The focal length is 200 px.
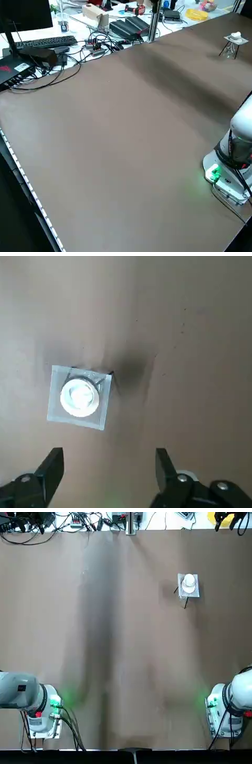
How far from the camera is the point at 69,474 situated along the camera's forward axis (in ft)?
2.06

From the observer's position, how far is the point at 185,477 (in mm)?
99

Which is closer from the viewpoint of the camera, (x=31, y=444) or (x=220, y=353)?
(x=220, y=353)

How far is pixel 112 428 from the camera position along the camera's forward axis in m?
0.59

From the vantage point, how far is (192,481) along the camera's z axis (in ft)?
0.32

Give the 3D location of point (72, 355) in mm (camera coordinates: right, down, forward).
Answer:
(-144, -72, 541)

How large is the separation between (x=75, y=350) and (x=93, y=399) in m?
0.17

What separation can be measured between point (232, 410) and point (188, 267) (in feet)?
1.28

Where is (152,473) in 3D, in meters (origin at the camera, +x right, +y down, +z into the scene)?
(0.079, 0.280, 0.619)

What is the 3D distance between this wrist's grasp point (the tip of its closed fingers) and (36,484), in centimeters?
6.6

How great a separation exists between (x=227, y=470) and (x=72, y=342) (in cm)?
58.5

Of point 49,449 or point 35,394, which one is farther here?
point 49,449

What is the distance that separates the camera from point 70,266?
1.617 feet

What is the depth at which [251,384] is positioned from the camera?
54.9 centimetres

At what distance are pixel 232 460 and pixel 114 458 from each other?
35.2cm

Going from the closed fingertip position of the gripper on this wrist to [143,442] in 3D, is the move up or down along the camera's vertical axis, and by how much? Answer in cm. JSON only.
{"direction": "down", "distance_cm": 12.3}

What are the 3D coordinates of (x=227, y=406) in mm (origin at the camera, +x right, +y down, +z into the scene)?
(282, 69, 565)

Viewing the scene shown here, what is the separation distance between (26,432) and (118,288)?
0.48 meters

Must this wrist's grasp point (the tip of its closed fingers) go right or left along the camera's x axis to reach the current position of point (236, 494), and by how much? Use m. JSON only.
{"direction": "right", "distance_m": 0.060}

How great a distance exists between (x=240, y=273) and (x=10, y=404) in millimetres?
695

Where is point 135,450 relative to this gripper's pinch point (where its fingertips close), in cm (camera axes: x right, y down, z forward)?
(3.9, 14.8, 44.7)

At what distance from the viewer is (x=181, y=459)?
23.84 inches

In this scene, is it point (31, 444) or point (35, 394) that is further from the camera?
point (31, 444)

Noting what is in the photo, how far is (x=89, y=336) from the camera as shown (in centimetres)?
53.0

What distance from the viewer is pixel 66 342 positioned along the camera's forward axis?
0.54 m
